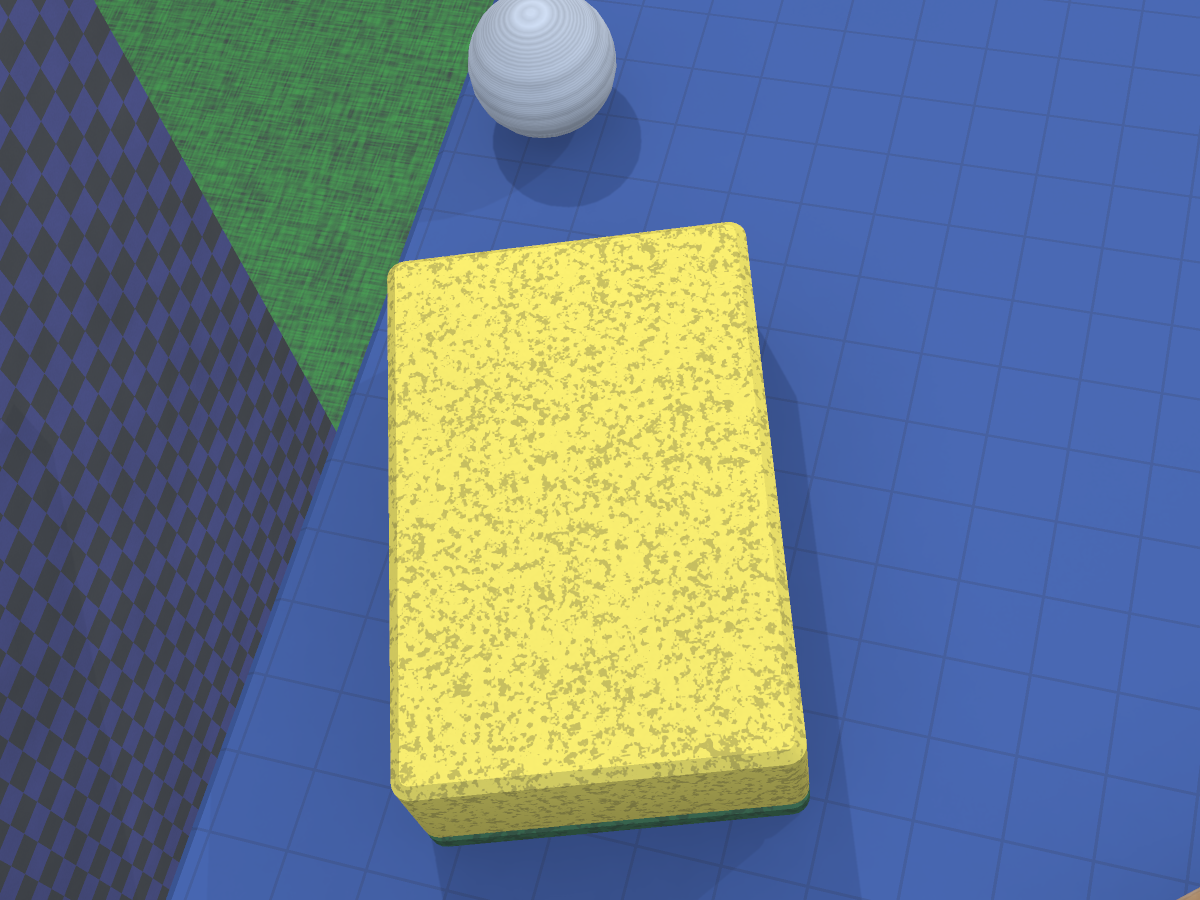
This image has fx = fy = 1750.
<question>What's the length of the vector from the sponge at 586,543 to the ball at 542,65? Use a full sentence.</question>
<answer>Measured in 3D, the distance from the sponge at 586,543 to the ball at 542,65 is 4.6 in.</answer>
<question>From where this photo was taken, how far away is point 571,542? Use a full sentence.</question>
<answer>The camera sees point 571,542 at a depth of 12.5 in.</answer>
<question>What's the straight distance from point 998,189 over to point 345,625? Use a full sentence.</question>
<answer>Measured in 3D, the distance from point 998,189 to point 345,625 is 6.7 in.</answer>
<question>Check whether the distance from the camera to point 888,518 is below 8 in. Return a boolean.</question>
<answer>False</answer>
